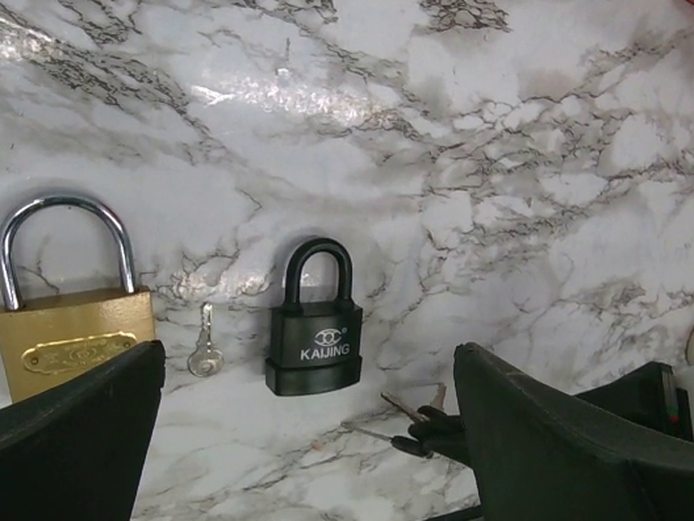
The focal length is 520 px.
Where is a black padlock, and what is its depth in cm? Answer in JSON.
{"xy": [316, 337], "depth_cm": 28.9}
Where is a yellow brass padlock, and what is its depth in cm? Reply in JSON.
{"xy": [58, 337], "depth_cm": 23.2}
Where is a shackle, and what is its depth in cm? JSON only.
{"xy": [55, 199], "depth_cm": 22.0}
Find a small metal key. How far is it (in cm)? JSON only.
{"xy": [208, 359], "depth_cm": 29.0}
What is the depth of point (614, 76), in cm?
37.6
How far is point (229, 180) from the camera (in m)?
0.264
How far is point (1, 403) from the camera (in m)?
0.245
